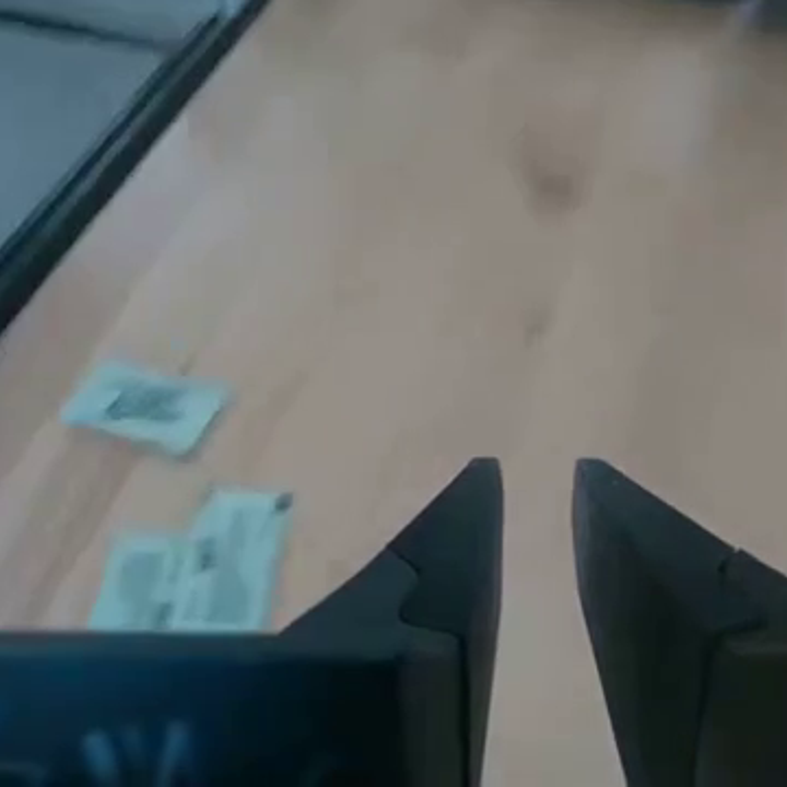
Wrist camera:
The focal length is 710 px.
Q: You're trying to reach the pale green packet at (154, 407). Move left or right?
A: Left
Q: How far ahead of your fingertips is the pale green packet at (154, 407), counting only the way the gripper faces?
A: 0.178 metres
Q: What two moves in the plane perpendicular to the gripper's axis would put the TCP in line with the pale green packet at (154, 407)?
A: Left: 0.142 metres, down: 0.054 metres
